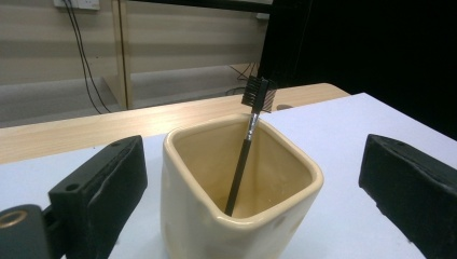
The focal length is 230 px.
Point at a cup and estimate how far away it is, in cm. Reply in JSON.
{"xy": [204, 234], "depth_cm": 11.5}
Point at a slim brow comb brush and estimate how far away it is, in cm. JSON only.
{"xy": [261, 89], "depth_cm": 17.2}
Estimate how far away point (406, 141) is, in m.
0.418
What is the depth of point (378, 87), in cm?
102.9
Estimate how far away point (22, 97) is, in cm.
123.1
